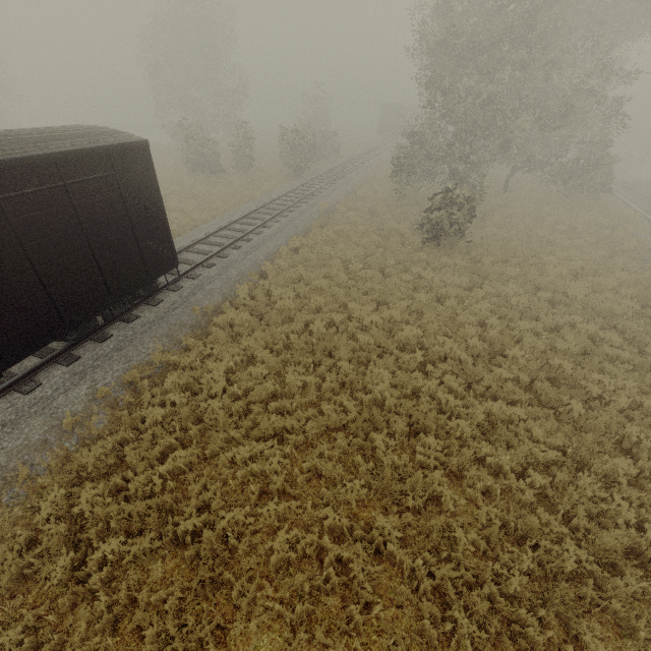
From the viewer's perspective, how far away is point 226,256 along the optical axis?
14.1 m

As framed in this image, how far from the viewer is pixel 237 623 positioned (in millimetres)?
4879

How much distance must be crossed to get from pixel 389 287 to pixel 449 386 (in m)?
5.42

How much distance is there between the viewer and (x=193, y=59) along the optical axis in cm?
3247

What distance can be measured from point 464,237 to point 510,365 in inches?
428

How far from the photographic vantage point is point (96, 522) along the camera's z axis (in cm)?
587

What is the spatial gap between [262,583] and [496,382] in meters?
6.86

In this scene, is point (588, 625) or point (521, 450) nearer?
point (588, 625)

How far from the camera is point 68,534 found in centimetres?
546

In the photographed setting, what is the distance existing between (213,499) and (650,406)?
10.7 metres

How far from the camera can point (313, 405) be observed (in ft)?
27.8

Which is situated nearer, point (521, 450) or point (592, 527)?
point (592, 527)

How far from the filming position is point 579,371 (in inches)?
351

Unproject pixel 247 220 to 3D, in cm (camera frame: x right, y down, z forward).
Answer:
(-438, -592, 1831)

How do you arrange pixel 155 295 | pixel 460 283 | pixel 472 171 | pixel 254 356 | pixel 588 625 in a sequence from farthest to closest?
pixel 472 171 > pixel 460 283 > pixel 155 295 > pixel 254 356 > pixel 588 625

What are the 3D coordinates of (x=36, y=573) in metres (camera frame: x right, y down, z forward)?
(-4.75, 4.07, 5.34)

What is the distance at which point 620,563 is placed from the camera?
220 inches

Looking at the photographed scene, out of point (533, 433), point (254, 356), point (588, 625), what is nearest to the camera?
point (588, 625)

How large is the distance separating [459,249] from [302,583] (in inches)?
608

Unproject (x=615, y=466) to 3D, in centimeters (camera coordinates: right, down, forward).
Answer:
(605, 294, 679)

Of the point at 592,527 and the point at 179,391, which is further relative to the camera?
the point at 179,391

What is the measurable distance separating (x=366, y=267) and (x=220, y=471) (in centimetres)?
1023
